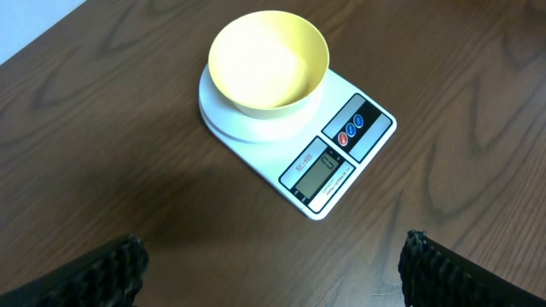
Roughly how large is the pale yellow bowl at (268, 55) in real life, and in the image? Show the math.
True span: about 11.6 cm
Edge pixels: (224, 94), (317, 29)
Span in the image = sqrt((317 - 224)^2 + (94 - 29)^2) = 113 px
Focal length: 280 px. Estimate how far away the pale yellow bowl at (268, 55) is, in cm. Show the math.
Distance from the camera = focal length * true span / span in the image = 280 * 11.6 / 113 = 28.7 cm
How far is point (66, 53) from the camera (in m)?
0.392
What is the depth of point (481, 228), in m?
0.285
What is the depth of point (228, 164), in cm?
32.1
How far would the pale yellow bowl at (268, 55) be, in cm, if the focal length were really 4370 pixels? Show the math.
Distance from the camera = focal length * true span / span in the image = 4370 * 11.6 / 113 = 448.6 cm
